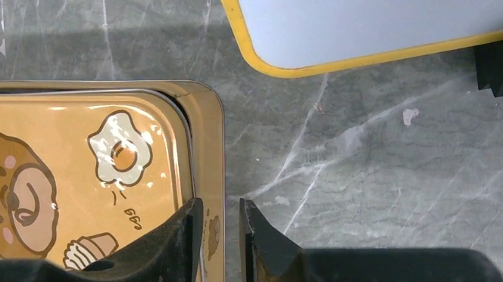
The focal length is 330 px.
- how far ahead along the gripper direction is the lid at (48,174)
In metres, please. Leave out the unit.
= 0.012
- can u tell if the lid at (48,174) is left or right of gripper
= left
